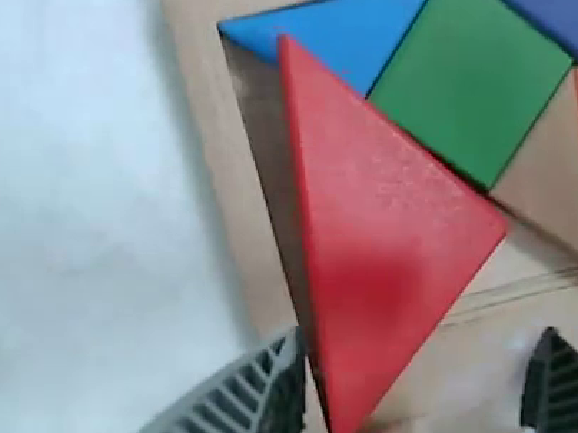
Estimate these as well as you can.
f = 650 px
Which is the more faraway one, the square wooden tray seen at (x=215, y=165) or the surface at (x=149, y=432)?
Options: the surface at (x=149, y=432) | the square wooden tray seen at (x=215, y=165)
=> the square wooden tray seen at (x=215, y=165)
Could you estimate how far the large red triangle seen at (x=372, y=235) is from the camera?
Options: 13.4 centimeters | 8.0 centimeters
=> 13.4 centimeters
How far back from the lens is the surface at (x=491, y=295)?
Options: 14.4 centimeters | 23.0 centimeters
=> 14.4 centimeters
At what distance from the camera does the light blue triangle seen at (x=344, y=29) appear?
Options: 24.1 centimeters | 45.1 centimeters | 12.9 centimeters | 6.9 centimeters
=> 12.9 centimeters
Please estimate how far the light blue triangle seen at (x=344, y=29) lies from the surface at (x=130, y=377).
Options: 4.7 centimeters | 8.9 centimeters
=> 8.9 centimeters
